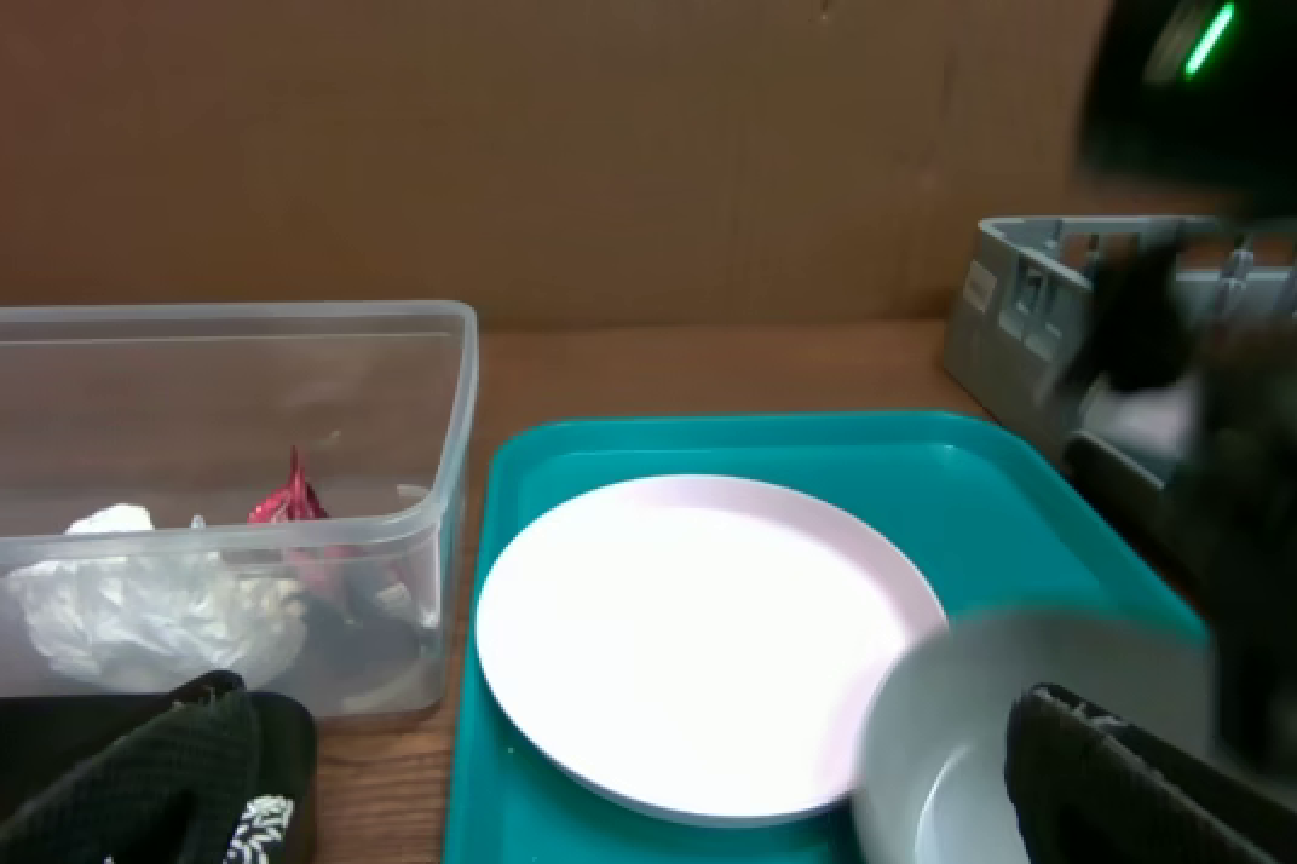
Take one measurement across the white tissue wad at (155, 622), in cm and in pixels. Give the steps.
Real size ≈ 8.1 cm
Endpoints: (29, 629), (300, 615)
Size in the image = √((300 − 29)² + (629 − 615)²) = 271 px
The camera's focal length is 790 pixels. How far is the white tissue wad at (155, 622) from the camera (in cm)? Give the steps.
Distance from the camera = focal length × real size ÷ size in the image = 790 × 8.1 ÷ 271 = 23.6 cm
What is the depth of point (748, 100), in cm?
53.7
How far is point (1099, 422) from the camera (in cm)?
41.8
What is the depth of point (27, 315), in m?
0.36
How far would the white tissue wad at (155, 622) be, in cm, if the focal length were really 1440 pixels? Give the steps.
Distance from the camera = focal length × real size ÷ size in the image = 1440 × 8.1 ÷ 271 = 43.0 cm
